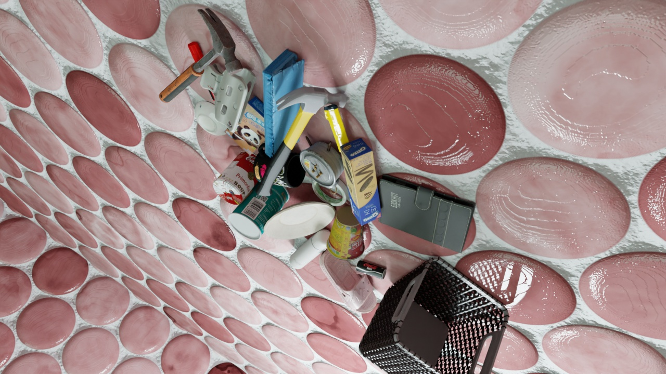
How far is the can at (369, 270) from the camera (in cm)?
132.5
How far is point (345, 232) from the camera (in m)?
1.149
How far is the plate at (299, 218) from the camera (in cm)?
122.8
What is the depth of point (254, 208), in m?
1.210
